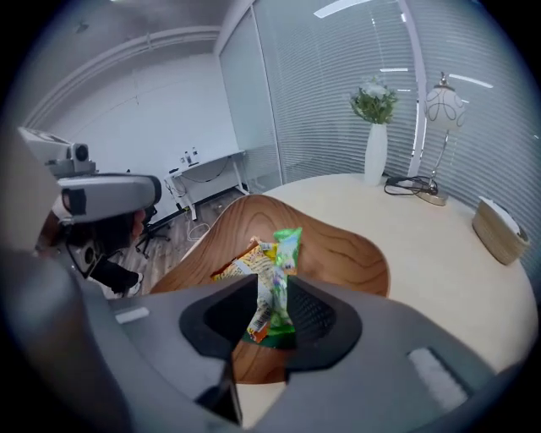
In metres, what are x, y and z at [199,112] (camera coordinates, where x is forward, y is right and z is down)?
(1.407, -1.057, -1.457)

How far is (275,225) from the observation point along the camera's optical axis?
0.760 ft

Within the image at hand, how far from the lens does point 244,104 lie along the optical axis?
4.034 ft

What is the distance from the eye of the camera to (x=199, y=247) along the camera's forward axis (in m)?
0.18

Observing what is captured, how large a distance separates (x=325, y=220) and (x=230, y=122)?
7.096 ft

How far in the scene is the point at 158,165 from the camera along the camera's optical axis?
1.42 metres

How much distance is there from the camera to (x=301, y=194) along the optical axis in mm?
414

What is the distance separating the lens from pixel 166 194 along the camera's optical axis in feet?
5.54

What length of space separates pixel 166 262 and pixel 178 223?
0.79 m

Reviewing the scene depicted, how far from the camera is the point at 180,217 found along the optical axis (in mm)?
1954

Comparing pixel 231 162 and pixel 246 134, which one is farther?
pixel 231 162

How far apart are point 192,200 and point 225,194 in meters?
0.61

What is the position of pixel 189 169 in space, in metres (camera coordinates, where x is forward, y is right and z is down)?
(1.685, -1.268, -0.672)

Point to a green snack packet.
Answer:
[286, 246]

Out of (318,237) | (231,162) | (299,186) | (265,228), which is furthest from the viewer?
(231,162)

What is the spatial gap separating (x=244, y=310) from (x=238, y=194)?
232.2 centimetres

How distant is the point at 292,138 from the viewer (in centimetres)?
97.3

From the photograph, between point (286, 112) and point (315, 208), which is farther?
point (286, 112)
